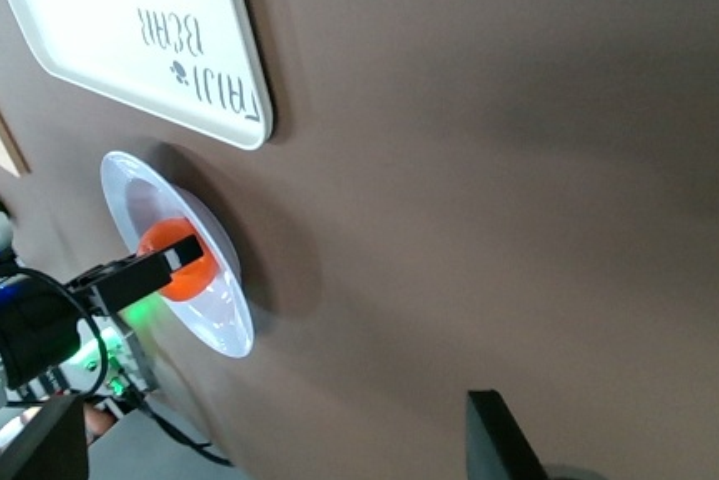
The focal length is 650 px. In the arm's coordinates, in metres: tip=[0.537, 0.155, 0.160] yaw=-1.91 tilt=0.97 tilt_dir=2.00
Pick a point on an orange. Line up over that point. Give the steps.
Orange: pixel (195, 275)
Going straight down, the gripper lands at: (587, 127)
Gap right in the picture ≈ -0.263 m
Gap up in the picture ≈ -0.290 m
Picture right, in the arm's axes = (cos(yaw), sin(yaw)) = (cos(-1.91), sin(-1.91)) = (-0.333, -0.943)
Picture up, in the arm's axes = (-sin(yaw), cos(yaw)) = (0.943, -0.333)
Move = gap right × picture right + gap up × picture up = -0.263 × (-0.333, -0.943) + (-0.290) × (0.943, -0.333) = (-0.186, 0.345) m
Target = tip + move = (0.537, 0.155) + (-0.186, 0.345) = (0.351, 0.500) m
Distance to move = √((-0.186)² + 0.345²) = 0.392 m
Already lined up (within 0.02 m)? 0.392 ≥ 0.02, so no
